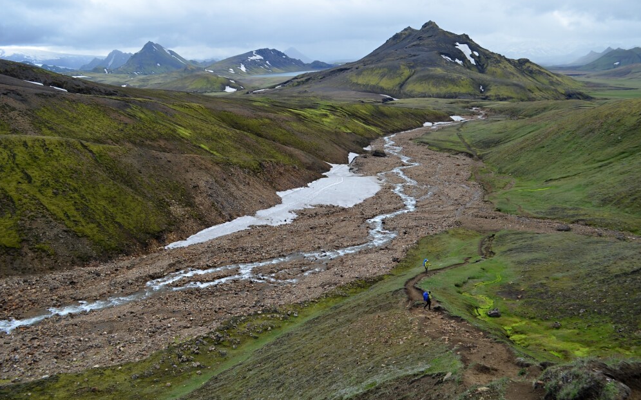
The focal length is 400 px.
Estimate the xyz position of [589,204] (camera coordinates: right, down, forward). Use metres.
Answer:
(43.44, 0.69, 64.72)

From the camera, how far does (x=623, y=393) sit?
1598 centimetres

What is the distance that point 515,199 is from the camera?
7573 centimetres

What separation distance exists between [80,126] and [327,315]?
6481cm

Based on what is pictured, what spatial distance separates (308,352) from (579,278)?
84.3 feet

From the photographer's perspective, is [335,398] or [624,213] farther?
[624,213]

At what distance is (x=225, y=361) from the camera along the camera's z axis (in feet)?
106

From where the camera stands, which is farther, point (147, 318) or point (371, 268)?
point (371, 268)

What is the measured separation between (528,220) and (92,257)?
208 feet

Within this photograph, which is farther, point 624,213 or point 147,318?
point 624,213

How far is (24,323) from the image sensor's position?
118 ft

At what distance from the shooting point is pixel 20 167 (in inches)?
2180

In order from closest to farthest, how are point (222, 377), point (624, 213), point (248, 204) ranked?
point (222, 377) → point (624, 213) → point (248, 204)

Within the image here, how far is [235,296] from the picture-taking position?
43446 mm

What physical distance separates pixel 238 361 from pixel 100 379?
31.6 feet

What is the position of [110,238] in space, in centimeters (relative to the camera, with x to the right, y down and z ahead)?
(-2762, 505, 5292)

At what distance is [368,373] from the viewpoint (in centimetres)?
2380

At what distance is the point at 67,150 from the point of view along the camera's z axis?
62.4 m

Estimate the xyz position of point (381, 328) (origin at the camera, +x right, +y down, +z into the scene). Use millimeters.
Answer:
(4537, 9582, 29848)

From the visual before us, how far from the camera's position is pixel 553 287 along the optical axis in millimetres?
36263

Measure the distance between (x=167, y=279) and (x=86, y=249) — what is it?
1203 cm

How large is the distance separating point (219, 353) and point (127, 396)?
304 inches

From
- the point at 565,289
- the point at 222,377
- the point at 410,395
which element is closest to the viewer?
the point at 410,395
